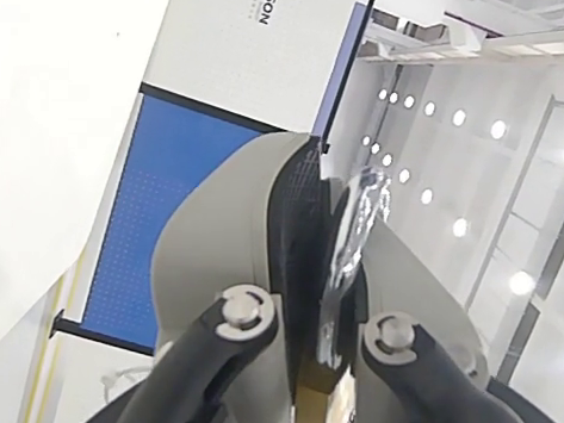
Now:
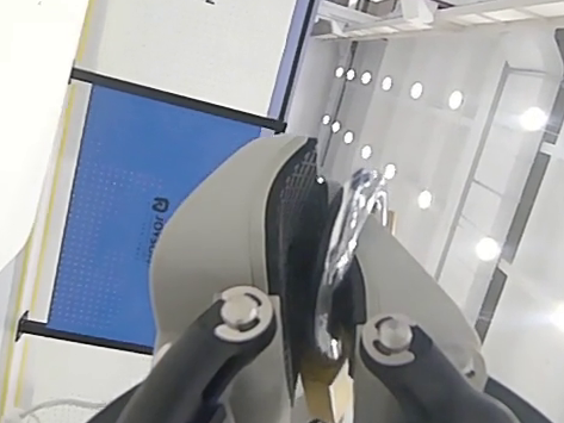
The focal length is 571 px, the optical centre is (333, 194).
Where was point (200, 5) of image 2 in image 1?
[254, 24]
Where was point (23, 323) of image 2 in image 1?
[58, 321]
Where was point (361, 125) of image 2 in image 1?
[401, 149]
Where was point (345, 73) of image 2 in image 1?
[388, 95]
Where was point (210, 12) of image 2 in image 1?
[263, 32]
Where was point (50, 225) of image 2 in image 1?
[92, 228]
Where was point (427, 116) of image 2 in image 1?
[468, 144]
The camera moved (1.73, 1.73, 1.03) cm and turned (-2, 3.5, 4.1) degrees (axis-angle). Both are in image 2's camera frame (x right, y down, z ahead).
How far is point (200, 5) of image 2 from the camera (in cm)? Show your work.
Match in image 1: (254, 24)
Lens distortion: small
Without the rotation = (254, 24) rotated by (2, -3.5, -4.1) degrees = (204, 8)
Shift in x = 204 - 200 = 4 px, too small to triangulate
Depth by eye ≈ 309.9 cm
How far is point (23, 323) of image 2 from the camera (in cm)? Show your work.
Match in image 1: (58, 321)
Lens distortion: too large to triangulate
Depth by eye ≈ 353.2 cm
